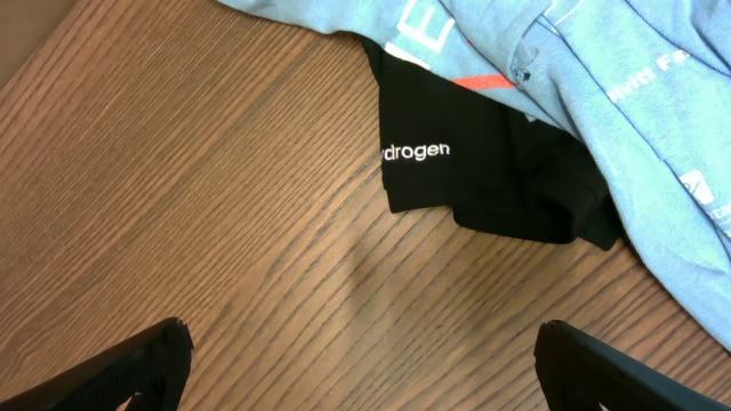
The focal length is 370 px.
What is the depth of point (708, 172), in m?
0.184
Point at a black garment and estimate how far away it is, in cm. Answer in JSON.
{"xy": [508, 170], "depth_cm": 21.2}
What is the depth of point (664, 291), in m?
0.204
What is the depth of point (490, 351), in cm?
21.9
